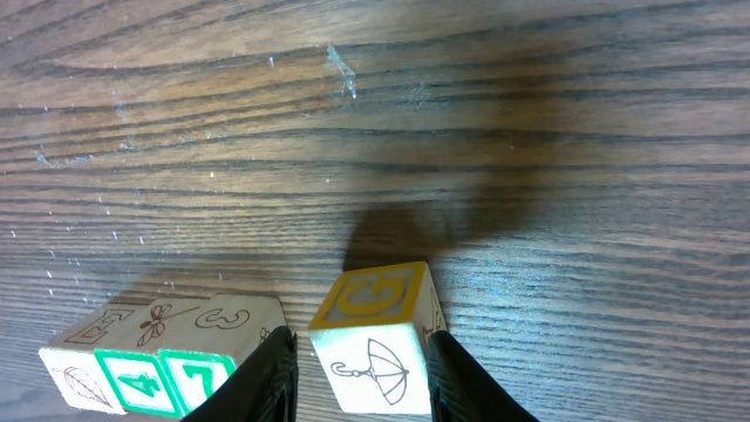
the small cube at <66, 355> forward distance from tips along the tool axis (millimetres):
31
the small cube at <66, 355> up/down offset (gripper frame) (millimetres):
down 36
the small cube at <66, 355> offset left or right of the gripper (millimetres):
left 113
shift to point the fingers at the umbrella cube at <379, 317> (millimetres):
right 2, then up 7
